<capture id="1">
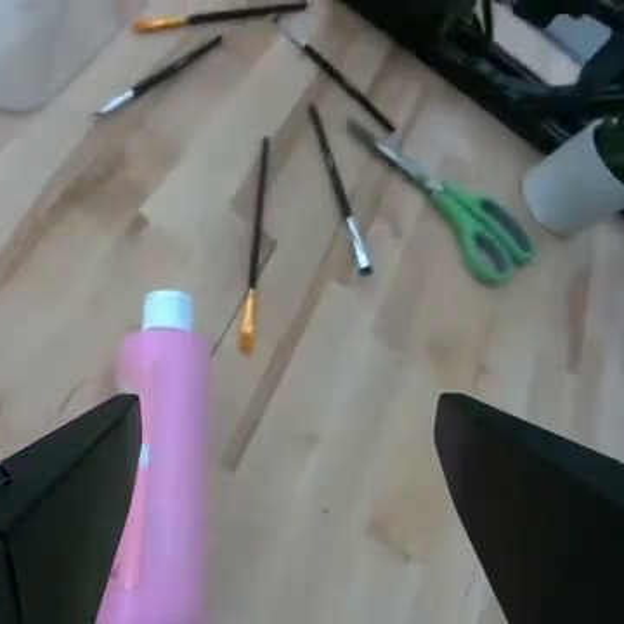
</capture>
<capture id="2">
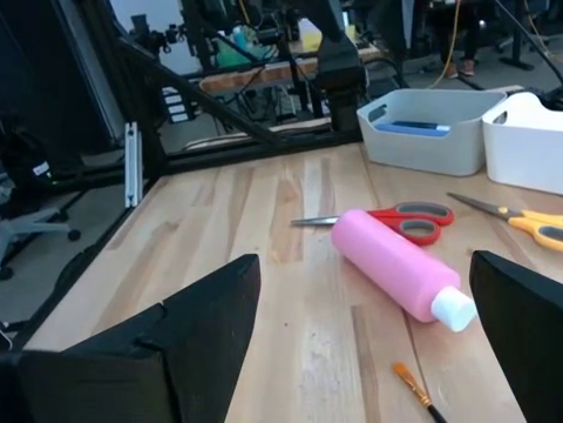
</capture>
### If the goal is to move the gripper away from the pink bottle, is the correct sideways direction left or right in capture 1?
Right.

